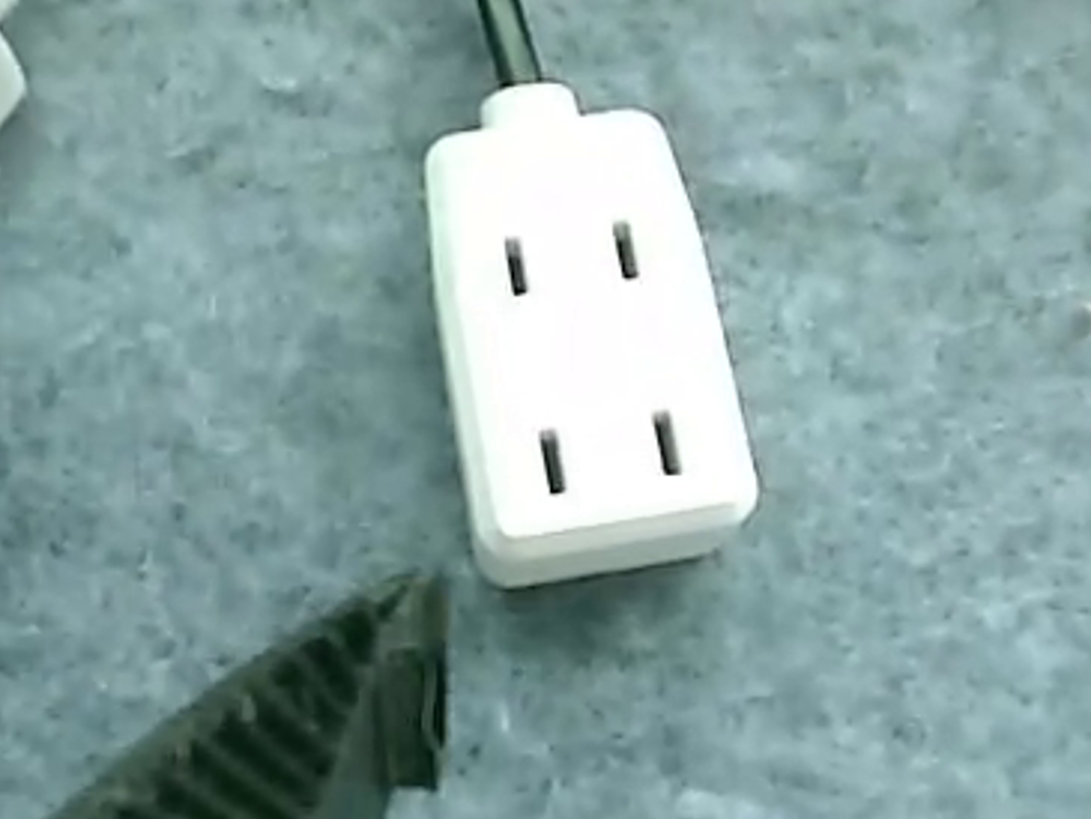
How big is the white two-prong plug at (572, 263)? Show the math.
True size ≈ 5.7 cm
Edge pixels: (542, 85), (625, 568)
Size in the image = sqrt((625 - 542)^2 + (568 - 85)^2) = 490 px
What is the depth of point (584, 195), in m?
0.148
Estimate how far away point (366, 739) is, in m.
0.108
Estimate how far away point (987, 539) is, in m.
0.156
